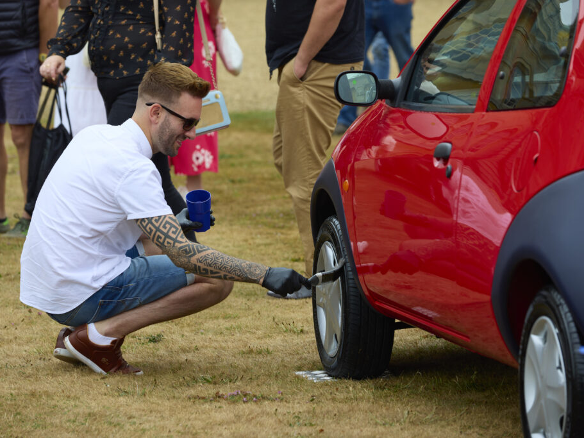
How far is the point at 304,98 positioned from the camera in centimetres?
1064

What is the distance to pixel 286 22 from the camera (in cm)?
1070

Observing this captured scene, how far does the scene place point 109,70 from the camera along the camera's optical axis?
10.8 meters

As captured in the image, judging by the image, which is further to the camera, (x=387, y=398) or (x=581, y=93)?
(x=387, y=398)

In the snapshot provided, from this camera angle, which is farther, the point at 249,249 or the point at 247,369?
the point at 249,249

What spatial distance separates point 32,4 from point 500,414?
8.40 m

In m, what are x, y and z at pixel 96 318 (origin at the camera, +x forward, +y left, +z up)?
(7.98, 0.84, -0.43)

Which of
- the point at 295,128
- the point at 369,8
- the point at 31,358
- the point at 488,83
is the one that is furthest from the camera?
the point at 369,8

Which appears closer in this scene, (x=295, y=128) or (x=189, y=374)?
(x=189, y=374)

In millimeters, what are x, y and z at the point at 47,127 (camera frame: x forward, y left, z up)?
(12551, 1664, 618)

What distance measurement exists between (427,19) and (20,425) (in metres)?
40.5

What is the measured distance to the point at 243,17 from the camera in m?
51.5

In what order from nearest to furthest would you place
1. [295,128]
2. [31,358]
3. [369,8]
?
1. [31,358]
2. [295,128]
3. [369,8]

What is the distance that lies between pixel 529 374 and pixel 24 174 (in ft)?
34.6

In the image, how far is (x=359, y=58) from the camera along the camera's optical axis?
1085 cm

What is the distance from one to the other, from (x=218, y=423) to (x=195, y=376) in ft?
4.38

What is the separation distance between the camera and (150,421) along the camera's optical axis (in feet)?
22.4

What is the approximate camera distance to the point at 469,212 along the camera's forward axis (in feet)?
18.0

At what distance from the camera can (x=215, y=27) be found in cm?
1524

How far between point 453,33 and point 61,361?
9.08 feet

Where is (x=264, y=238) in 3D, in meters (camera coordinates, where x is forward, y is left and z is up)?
(14.51, 0.22, -0.16)

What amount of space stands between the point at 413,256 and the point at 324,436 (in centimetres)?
71

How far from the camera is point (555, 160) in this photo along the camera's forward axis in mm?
4779
